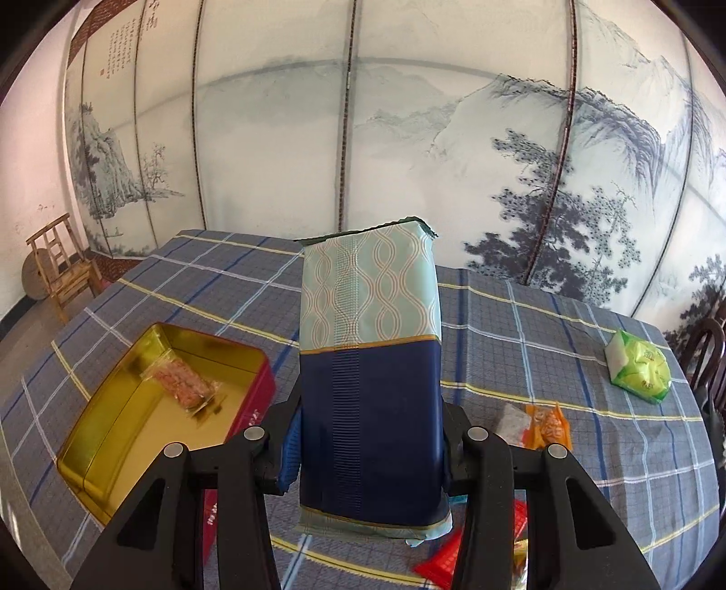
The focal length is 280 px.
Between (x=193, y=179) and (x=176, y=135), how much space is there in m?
0.19

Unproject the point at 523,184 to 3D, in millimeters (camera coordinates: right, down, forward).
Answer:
(356, -275, 506)

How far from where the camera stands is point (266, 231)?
30.50 inches

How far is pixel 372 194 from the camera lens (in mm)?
634

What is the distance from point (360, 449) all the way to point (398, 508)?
0.02 meters

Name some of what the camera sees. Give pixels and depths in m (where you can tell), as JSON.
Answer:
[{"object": "tin", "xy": [136, 409], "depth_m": 0.231}, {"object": "green pack", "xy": [640, 368]}, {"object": "dark chair", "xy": [708, 359]}, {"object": "wooden chair", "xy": [64, 268]}]

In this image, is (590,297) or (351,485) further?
(590,297)

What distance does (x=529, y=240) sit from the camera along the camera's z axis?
575 millimetres

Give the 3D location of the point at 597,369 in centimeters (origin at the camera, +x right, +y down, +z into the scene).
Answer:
(37.5, 10.0, 32.4)

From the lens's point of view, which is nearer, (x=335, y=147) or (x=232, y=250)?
(x=232, y=250)

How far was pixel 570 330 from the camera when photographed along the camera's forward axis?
1.311ft

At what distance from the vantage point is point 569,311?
0.45 meters

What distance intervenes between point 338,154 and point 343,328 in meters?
0.62

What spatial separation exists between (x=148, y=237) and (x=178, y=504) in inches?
58.05

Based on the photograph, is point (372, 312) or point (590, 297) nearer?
point (372, 312)

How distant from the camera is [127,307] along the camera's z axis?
0.37m

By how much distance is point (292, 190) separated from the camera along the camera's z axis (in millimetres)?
679

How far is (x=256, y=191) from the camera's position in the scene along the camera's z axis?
0.70m
